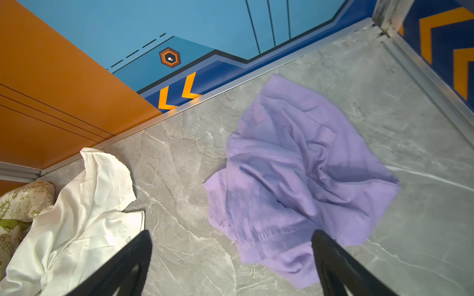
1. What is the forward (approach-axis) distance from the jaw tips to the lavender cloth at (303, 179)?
119 millimeters
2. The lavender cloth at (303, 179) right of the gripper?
Yep
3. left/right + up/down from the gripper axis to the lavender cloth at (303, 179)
101 millimeters right, 56 millimeters down
